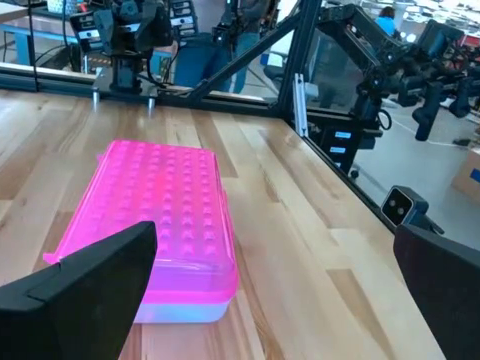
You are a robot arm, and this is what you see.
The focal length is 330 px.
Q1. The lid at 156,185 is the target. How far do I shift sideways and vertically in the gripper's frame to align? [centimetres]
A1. left: 9.9 cm, down: 4.7 cm

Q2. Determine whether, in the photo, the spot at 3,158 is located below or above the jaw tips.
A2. above

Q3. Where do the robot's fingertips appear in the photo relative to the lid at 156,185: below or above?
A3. below

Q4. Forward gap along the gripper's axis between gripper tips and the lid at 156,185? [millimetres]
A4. about 179 mm

